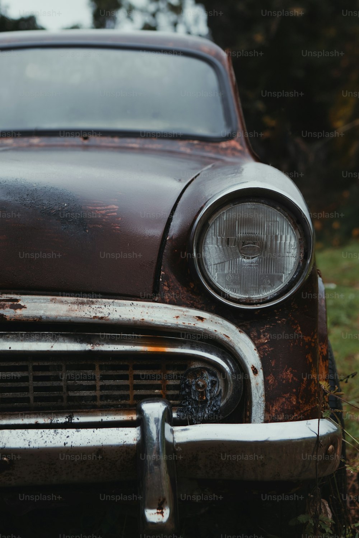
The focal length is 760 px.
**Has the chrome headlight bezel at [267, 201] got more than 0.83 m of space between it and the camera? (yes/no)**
yes

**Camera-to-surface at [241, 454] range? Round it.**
1.2 m

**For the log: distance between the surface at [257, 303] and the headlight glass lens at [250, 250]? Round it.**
0.1 m

